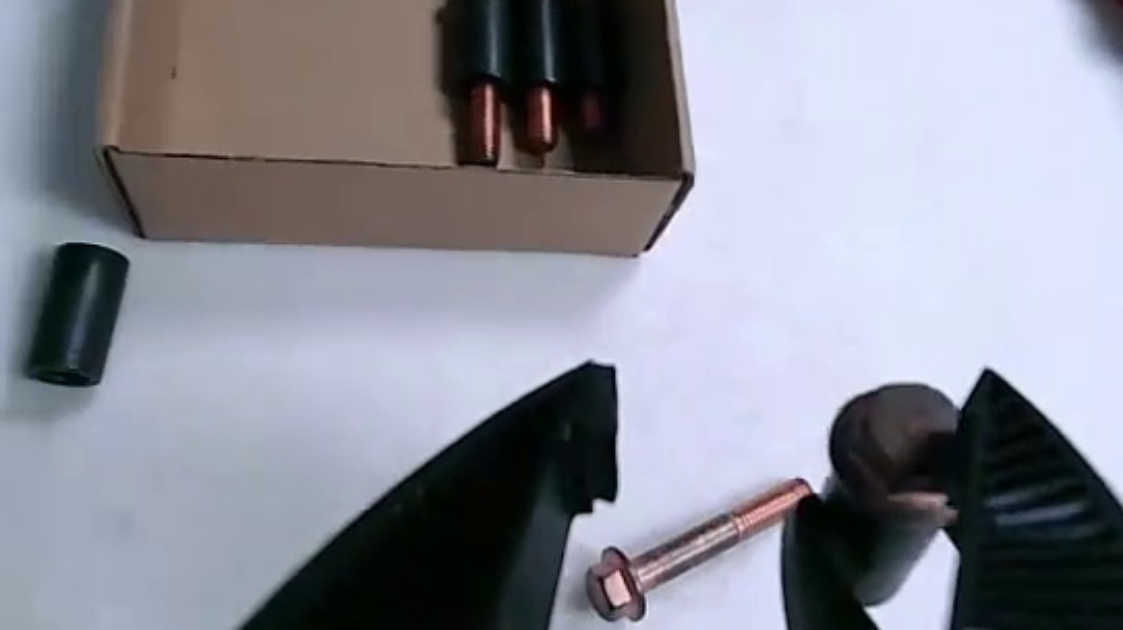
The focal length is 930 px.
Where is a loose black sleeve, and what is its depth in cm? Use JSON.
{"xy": [77, 313], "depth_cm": 24.0}
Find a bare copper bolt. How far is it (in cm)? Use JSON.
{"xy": [697, 548], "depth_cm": 26.8}
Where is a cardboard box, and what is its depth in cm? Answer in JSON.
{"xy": [394, 199], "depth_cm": 26.0}
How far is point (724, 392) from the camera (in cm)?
29.9
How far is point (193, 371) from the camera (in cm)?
25.8
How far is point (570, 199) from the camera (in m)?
0.271
